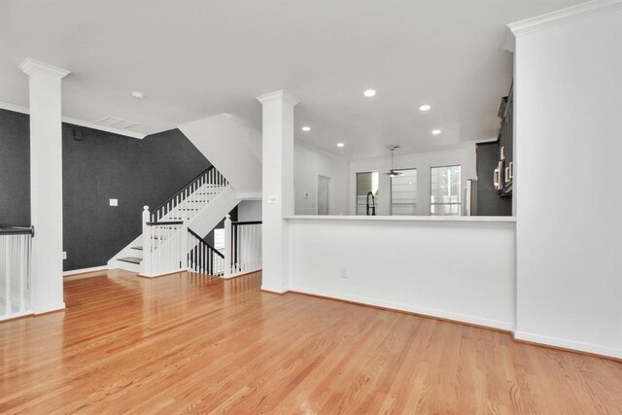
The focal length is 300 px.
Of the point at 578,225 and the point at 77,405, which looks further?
the point at 578,225

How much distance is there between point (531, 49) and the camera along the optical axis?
253 cm

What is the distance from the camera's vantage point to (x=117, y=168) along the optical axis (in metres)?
5.68

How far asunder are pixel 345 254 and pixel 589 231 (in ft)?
7.50

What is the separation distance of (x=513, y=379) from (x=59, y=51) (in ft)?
15.8

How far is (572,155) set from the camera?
238cm

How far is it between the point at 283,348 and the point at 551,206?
8.12 ft

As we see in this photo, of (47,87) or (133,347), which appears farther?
(47,87)

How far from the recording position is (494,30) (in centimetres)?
260

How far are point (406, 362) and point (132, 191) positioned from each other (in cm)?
584

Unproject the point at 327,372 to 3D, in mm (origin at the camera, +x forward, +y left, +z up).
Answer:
(2064, -111, -1141)

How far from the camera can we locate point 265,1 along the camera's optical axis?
227 cm

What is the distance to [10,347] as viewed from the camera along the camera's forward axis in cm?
243

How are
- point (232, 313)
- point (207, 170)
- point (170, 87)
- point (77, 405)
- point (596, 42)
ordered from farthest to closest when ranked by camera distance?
point (207, 170)
point (170, 87)
point (232, 313)
point (596, 42)
point (77, 405)

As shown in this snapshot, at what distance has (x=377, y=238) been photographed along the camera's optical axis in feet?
11.6

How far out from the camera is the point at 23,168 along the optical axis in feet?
14.9

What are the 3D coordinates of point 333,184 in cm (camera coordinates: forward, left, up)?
(852, -65, 66)

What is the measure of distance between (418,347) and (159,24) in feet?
11.4

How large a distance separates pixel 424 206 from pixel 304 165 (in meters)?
3.30

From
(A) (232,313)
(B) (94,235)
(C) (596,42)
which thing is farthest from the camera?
(B) (94,235)

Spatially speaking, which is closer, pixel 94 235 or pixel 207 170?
pixel 94 235

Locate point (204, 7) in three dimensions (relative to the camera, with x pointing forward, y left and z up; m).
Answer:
(2.32, 0.83, 1.56)

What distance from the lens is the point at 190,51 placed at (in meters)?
2.96
